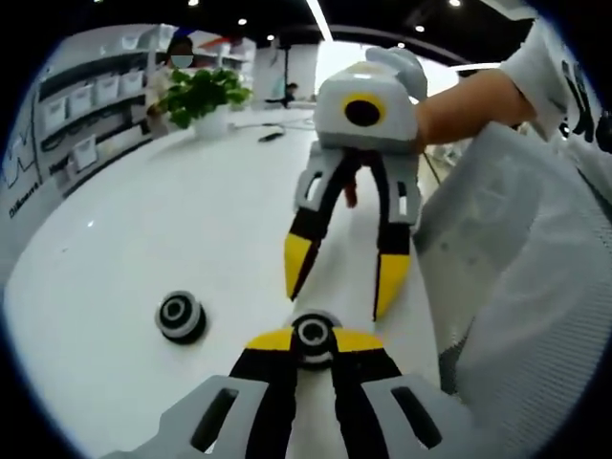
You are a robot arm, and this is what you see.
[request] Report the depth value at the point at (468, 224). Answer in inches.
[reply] Looks like 7.2 in.
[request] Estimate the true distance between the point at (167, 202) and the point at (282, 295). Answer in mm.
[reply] About 266 mm apart.
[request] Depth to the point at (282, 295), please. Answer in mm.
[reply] About 165 mm.
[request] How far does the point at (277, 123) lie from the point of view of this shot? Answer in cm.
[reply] It's roughly 79.2 cm from the lens.
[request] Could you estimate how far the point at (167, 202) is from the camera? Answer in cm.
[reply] That's 27.8 cm.
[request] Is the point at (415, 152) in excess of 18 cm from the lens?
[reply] No.
